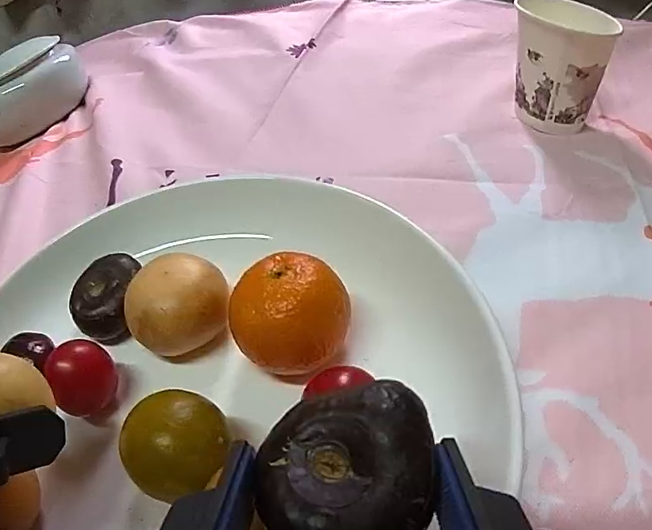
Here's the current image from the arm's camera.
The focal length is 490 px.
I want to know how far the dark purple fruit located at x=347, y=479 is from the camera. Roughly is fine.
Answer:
10 centimeters
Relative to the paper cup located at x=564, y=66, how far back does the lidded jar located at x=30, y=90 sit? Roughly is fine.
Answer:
15 centimeters
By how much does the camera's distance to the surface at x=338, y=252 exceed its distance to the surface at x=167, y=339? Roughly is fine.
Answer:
3 centimeters
